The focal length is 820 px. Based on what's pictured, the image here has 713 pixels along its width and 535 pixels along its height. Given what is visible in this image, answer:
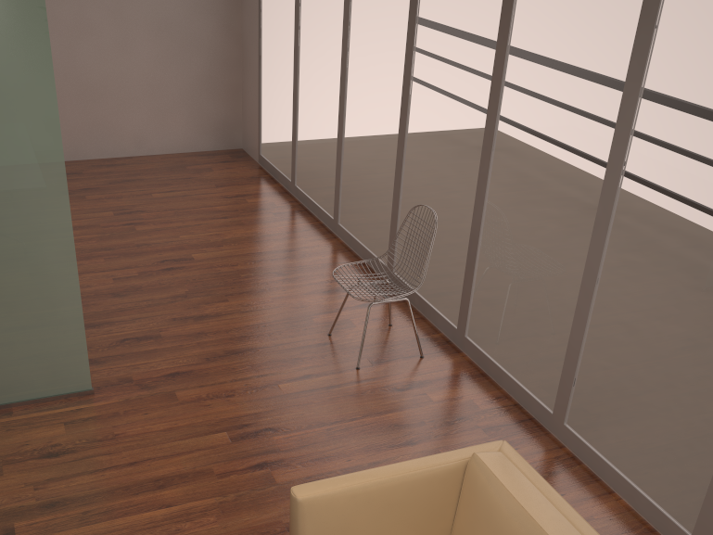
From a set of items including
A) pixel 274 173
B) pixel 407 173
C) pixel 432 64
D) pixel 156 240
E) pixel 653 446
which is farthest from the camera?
pixel 274 173

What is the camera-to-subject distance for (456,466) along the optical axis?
9.42 ft

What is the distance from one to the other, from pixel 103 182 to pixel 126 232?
4.36 ft

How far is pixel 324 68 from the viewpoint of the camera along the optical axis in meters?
6.76

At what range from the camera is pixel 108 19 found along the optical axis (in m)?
8.06

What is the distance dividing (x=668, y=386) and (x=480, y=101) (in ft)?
6.44

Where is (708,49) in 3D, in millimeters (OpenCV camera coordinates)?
(1345, -824, 3303)

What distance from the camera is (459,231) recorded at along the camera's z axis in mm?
5117

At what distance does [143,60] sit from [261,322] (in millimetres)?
4058

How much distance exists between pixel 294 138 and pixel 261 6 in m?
1.37

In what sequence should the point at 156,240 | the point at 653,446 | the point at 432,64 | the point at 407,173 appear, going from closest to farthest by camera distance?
the point at 653,446 < the point at 432,64 < the point at 407,173 < the point at 156,240

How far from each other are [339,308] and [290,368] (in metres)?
0.89

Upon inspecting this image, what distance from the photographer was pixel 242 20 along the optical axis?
28.1 feet

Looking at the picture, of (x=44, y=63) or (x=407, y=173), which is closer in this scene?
(x=44, y=63)

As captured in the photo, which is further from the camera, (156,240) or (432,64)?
(156,240)

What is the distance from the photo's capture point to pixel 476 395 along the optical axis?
4766 mm

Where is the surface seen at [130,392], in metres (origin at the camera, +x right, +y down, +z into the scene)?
(-1.29, 0.71, 4.57)

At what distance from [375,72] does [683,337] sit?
3183 mm

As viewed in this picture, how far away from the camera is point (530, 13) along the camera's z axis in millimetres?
4281

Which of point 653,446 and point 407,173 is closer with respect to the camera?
point 653,446

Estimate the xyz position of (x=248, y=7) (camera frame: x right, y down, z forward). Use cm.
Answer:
(-107, -254, 835)

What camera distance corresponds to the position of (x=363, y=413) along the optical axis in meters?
4.52

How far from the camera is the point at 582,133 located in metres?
4.00
